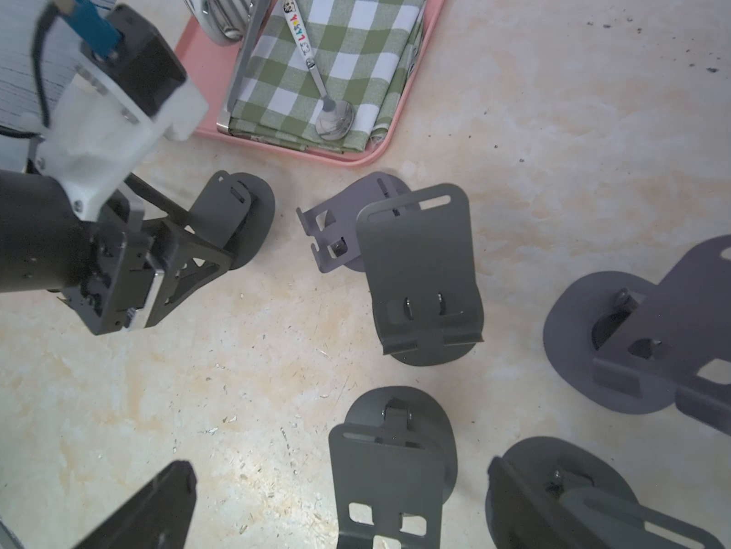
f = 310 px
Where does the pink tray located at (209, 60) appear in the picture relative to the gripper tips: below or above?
In the picture, the pink tray located at (209, 60) is above the gripper tips.
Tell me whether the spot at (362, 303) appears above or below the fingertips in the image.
The spot at (362, 303) appears above the fingertips in the image.
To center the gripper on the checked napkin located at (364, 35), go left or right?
right
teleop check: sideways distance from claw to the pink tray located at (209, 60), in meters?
Best guess: 0.16 m to the left.
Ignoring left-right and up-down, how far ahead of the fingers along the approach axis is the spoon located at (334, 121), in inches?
10 in along the approach axis.
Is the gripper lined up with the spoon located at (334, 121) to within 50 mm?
no
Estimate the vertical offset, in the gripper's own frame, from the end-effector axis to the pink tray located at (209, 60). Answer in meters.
Go 0.16 m up.
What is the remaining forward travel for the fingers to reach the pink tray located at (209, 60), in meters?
Around 0.39 m to go.
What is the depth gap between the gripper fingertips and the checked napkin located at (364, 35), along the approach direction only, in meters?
0.31 m from the fingertips.
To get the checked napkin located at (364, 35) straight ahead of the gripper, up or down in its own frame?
You'd move up.
